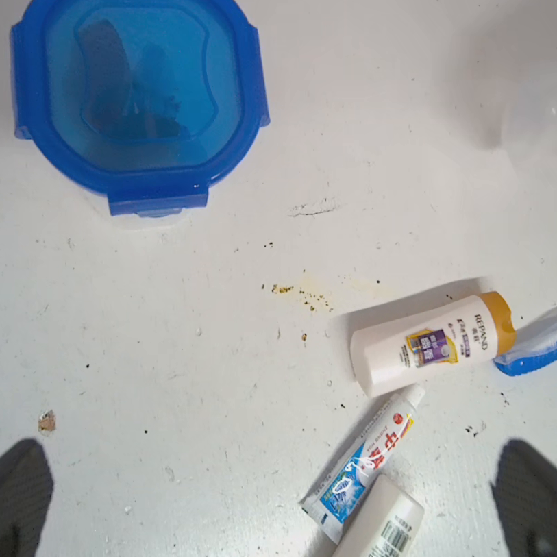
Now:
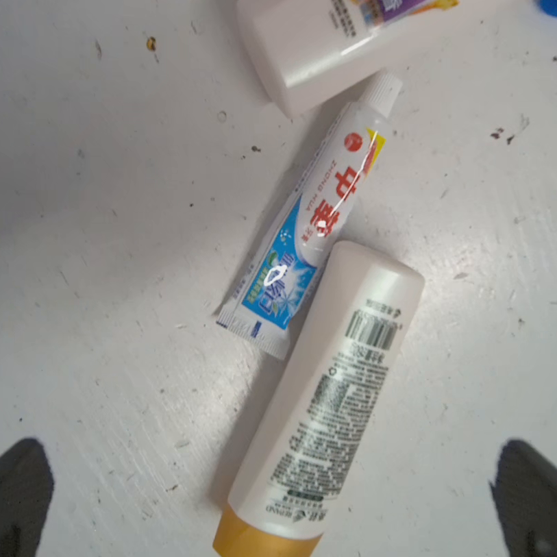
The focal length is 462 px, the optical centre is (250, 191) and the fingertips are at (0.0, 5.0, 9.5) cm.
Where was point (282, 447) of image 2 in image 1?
out of view
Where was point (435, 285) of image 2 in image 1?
[427, 517]
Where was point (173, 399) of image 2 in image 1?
[263, 556]
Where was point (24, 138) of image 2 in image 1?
[230, 370]
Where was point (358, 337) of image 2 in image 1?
[387, 538]
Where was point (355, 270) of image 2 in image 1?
[390, 495]
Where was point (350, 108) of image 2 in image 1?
[397, 398]
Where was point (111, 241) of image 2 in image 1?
[256, 440]
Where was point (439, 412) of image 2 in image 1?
out of view
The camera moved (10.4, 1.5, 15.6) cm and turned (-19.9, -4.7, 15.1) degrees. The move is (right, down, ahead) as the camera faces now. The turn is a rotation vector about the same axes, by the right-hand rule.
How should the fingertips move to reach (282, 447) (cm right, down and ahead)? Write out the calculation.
Match in image 1: out of view, so can't triangulate
Depth: about 16.6 cm
Right of the camera: about 1.1 cm
Down from the camera: about 8.6 cm
Offset = (right, down, depth) - fingertips = (1.1, 8.6, 16.6) - (0.0, 5.0, 9.5) = (1.1, 3.6, 7.1) cm
Between the fingers? no
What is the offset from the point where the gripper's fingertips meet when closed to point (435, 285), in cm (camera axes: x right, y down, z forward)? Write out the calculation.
Match in image 1: (427, 517)
Lens distortion: small, but non-square pixels can throw off triangulation
Depth: about 19.2 cm
Right of the camera: about 7.6 cm
Down from the camera: about 3.6 cm
Offset = (right, down, depth) - fingertips = (7.6, 3.6, 19.2) - (0.0, 5.0, 9.5) = (7.6, -1.4, 9.7) cm
Between the fingers? no
